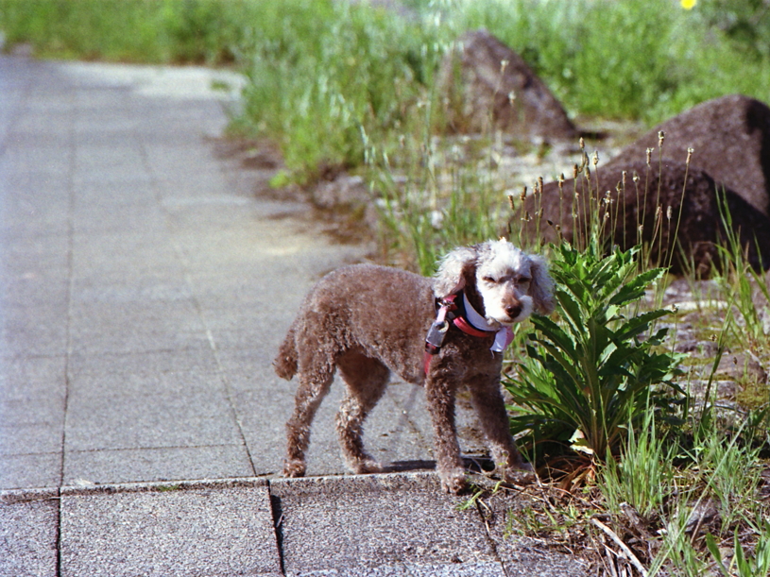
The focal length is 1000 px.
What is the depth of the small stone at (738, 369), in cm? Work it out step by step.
Edges: (717, 367), (766, 375)
Actual size ≈ 22.8 cm
Size in the image = √((766 - 717)² + (375 - 367)²) = 50 px
Depth = focal length × actual size / size in the image = 1000 × 22.8 / 50 = 456.0 cm
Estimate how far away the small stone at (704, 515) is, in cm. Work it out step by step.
Edges: (697, 501), (697, 535)
Actual size ≈ 11.0 cm
Size in the image = 535 - 501 = 34 px
Depth = focal length × actual size / size in the image = 1000 × 11.0 / 34 = 323.5 cm
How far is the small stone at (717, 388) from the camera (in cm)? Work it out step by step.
Edges: (684, 389), (742, 390)
Actual size ≈ 24.9 cm
Size in the image = √((742 - 684)² + (390 - 389)²) = 58 px
Depth = focal length × actual size / size in the image = 1000 × 24.9 / 58 = 429.3 cm
